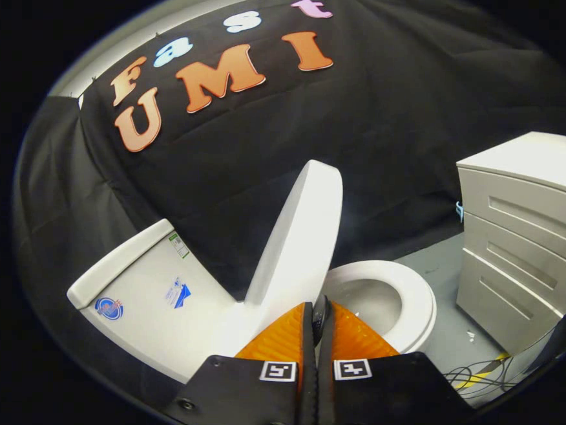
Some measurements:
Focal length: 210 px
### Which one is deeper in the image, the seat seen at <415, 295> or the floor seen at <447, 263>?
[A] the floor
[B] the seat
A

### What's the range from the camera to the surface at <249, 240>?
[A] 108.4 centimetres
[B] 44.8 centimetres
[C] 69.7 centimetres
A

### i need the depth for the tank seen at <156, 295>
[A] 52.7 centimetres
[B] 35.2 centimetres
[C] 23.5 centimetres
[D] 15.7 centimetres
B

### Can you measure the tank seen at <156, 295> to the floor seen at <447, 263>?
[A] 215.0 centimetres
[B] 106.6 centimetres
B

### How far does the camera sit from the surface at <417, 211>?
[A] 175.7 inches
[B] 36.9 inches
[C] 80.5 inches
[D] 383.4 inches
B

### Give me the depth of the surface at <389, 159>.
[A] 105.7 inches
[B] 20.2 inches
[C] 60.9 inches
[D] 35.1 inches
D

